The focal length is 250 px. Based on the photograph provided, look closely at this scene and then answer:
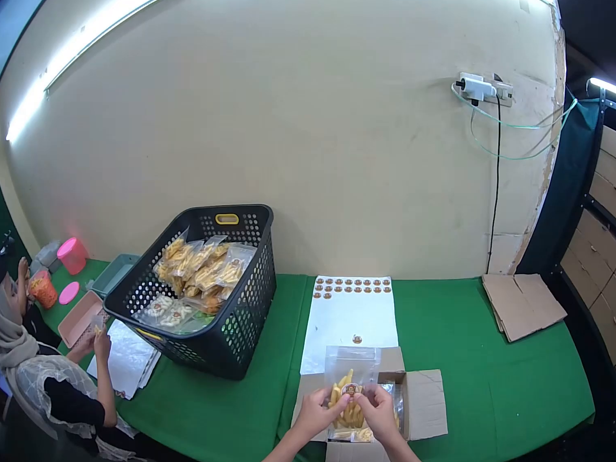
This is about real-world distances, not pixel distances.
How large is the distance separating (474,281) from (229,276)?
3.371 ft

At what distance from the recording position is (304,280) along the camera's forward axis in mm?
1038

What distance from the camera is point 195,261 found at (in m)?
0.79

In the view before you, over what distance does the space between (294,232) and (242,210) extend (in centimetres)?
21.3

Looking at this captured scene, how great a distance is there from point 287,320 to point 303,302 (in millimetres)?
106

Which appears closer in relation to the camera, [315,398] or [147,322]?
[315,398]

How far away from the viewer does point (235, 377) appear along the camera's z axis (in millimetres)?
663

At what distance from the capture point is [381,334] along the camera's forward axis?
0.78 meters

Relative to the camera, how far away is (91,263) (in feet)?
4.14

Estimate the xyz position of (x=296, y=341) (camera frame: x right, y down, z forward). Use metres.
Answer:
(-0.040, 0.375, 0.787)

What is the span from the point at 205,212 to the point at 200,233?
0.323 feet

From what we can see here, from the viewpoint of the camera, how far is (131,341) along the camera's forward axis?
0.78m

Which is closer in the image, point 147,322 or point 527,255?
point 147,322

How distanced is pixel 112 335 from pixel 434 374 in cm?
124.2

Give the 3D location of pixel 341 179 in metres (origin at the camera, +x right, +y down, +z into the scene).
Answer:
(0.111, -0.171, 0.810)

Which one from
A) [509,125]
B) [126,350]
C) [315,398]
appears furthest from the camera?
[126,350]

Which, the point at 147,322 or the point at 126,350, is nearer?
the point at 147,322

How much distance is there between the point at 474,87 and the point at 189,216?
1.08 metres

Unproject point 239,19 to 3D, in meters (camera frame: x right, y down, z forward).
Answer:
(-0.235, -0.705, 0.584)

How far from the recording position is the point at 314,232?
94.2 centimetres

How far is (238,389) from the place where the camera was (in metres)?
0.64

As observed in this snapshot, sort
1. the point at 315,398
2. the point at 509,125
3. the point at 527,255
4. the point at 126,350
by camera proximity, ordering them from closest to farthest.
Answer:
the point at 315,398 < the point at 509,125 < the point at 126,350 < the point at 527,255

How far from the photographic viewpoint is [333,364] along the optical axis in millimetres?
382
